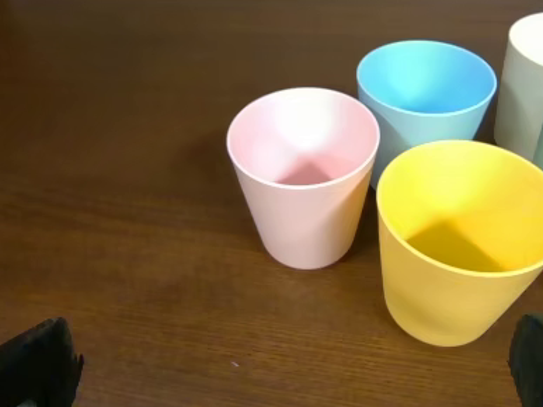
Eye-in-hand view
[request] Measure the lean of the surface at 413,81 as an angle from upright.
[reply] Roughly 8°.
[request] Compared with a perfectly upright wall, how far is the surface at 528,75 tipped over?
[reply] Roughly 5°.
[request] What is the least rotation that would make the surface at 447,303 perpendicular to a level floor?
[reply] Roughly 8°.
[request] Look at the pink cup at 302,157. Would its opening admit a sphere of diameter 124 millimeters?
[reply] No.
